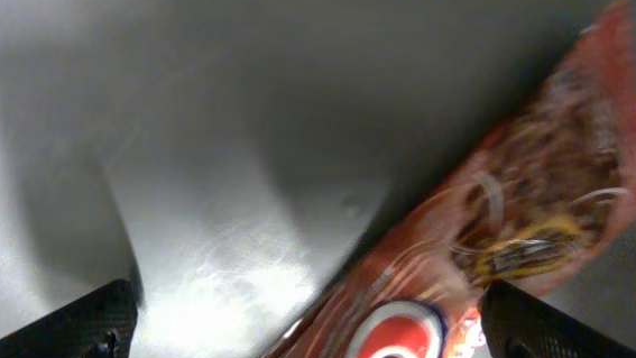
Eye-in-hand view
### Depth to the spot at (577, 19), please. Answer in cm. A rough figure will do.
9 cm.

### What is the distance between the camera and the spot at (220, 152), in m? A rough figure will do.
0.09 m.

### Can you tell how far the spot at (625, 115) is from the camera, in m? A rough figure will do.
0.09 m.

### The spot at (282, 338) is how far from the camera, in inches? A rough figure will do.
4 in.

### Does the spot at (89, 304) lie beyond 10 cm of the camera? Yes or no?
No.

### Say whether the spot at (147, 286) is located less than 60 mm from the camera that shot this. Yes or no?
No.

